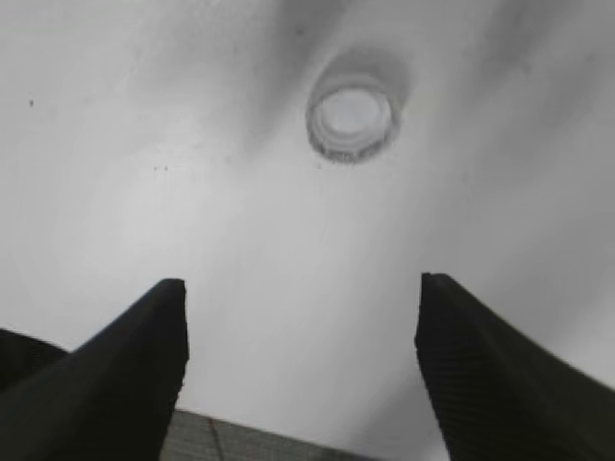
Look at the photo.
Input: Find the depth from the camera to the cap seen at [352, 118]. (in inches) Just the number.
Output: 6.4
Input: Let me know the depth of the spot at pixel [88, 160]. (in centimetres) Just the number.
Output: 17.7
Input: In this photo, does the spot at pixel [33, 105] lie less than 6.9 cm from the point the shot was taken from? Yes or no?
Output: no
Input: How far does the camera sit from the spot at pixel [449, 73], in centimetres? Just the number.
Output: 15.3
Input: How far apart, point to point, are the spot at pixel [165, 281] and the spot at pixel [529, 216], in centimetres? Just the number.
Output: 14.0
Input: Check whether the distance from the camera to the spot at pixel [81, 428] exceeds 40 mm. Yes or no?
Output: yes
